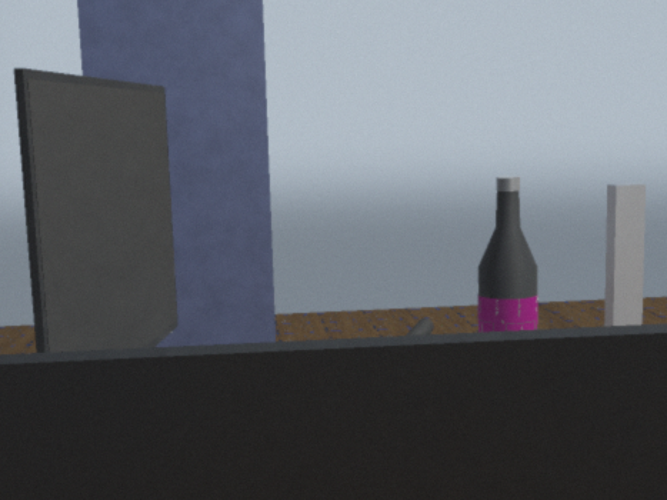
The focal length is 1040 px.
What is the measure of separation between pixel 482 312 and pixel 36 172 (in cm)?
64.4

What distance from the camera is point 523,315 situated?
1321mm

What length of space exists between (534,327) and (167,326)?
479mm

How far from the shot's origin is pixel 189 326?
2.846 meters

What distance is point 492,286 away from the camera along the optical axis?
1.323m

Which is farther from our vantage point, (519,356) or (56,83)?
(56,83)

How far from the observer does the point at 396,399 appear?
1.522 ft

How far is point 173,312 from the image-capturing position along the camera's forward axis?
1.411m

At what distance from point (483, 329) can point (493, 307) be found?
0.034m

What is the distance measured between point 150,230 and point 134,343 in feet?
0.526

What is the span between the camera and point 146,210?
4.197 feet

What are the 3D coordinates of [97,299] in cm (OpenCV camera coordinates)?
(-24.2, 5.1, 106.8)

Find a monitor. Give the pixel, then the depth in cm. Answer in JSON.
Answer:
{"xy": [96, 210], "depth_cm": 107.3}

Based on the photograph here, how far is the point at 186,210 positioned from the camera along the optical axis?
9.213 feet

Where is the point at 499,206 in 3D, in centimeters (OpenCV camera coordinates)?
(21.0, -5.5, 133.1)

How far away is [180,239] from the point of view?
9.237 ft
